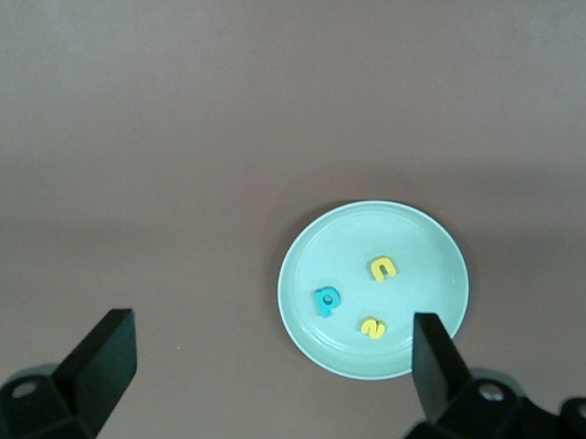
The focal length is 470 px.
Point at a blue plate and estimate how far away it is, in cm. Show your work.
Location: (372, 264)
Endpoints: (299, 348), (443, 228)
Size in pixels = √((443 - 299)² + (348 - 228)²) = 187 px
Physical size ≈ 19.9 cm
Distance from the camera = focal length · physical size / size in pixels = 470 · 19.9 / 187 = 50.0 cm
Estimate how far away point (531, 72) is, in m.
0.48
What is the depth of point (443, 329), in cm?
13.4
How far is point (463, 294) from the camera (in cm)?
48.8
